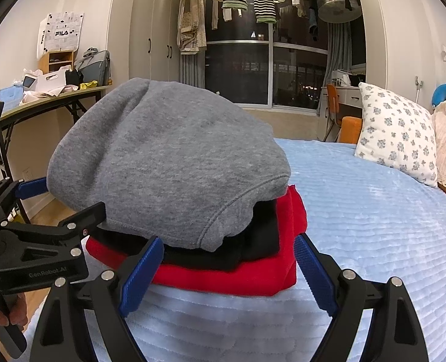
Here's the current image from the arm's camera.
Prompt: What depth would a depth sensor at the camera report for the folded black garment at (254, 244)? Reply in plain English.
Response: I'd estimate 7.4 inches.

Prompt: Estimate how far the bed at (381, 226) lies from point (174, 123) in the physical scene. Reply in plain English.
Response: About 16.2 inches apart.

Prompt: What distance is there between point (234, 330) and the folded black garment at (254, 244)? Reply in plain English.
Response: It's about 4.1 inches.

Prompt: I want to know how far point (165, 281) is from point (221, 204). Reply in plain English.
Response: Roughly 5.5 inches in a straight line.

